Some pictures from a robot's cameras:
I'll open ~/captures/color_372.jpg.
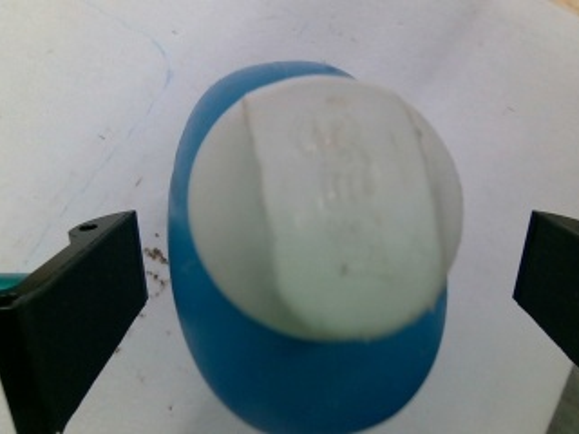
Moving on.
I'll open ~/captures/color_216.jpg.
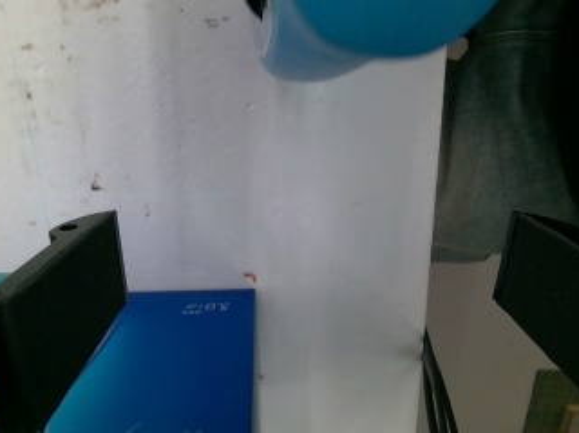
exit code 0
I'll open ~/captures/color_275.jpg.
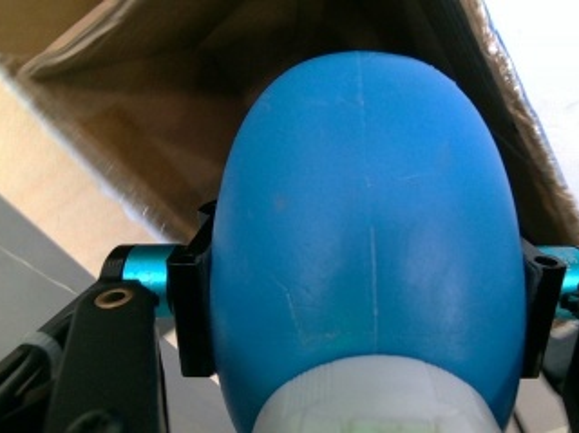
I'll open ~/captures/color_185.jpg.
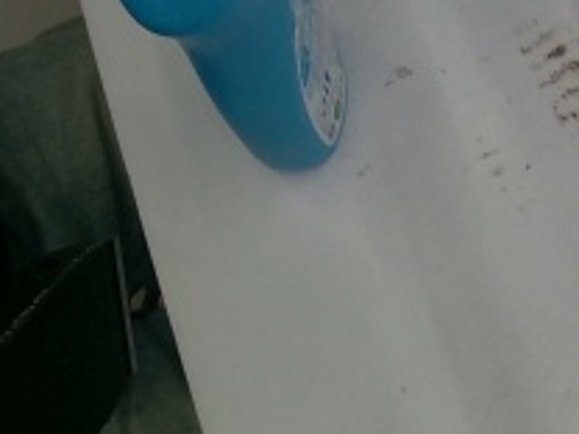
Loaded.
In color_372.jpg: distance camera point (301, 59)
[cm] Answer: approx. 26.6 cm
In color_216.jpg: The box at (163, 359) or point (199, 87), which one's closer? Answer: the box at (163, 359)
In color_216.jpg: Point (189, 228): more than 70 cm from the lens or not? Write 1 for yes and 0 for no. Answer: 0
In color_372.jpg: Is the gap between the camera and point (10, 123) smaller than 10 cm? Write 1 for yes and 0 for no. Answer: 0
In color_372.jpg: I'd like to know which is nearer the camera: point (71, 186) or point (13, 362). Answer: point (13, 362)
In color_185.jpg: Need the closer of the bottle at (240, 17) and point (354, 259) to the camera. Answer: the bottle at (240, 17)
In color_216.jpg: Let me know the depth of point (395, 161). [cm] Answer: approx. 29.6 cm
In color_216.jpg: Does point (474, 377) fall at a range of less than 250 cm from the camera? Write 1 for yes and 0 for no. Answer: 1
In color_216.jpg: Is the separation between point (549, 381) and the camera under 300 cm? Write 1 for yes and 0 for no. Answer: 1
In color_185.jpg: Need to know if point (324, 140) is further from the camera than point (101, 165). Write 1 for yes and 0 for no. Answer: 0
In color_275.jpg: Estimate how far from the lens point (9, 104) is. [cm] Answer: approx. 28.6 cm
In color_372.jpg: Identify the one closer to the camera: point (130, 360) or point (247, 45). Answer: point (130, 360)
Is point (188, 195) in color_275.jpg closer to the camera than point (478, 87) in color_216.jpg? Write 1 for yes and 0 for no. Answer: 1
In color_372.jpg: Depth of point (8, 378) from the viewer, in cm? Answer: approx. 6.2 cm
